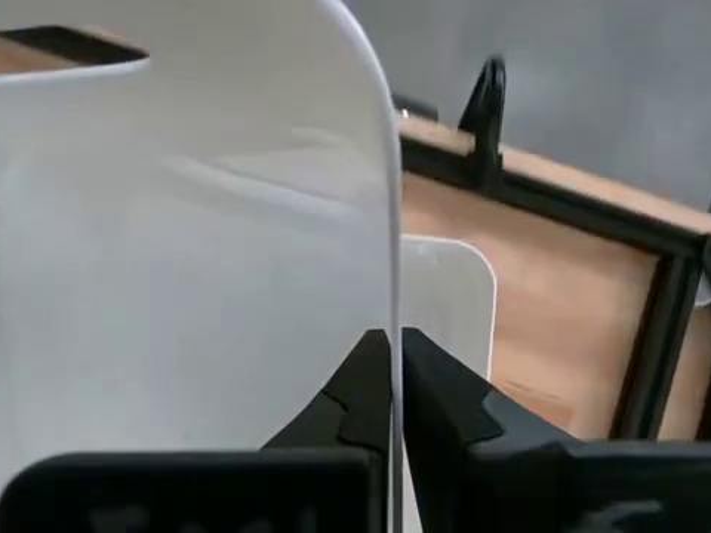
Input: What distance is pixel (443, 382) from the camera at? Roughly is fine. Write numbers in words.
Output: eight centimetres
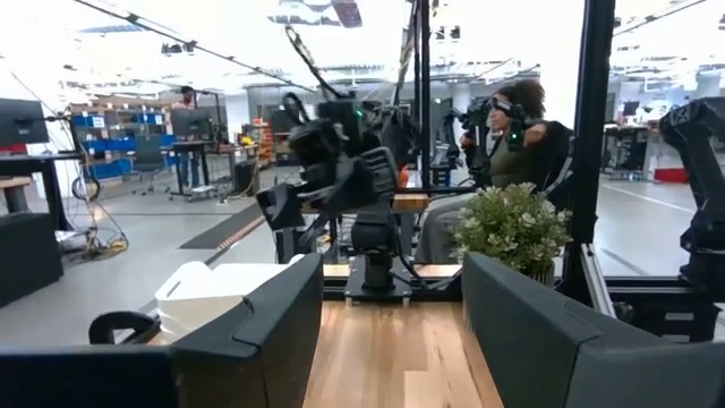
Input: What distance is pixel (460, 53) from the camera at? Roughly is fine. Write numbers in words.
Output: four hundred sixty-seven centimetres
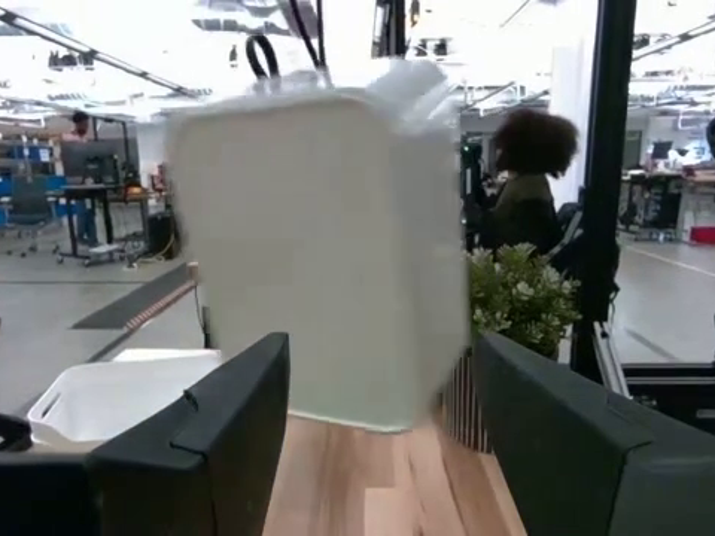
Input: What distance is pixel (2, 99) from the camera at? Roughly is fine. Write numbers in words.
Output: four hundred sixty-eight centimetres
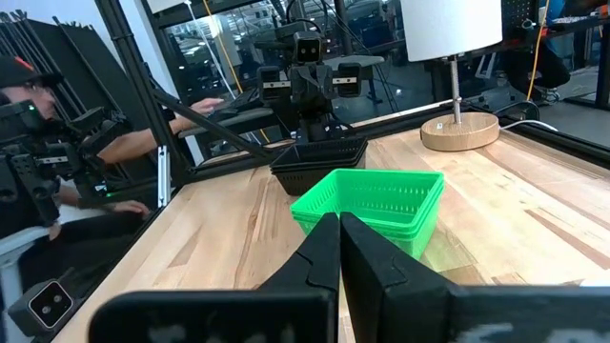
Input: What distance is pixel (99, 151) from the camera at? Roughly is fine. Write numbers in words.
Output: seventy-nine centimetres
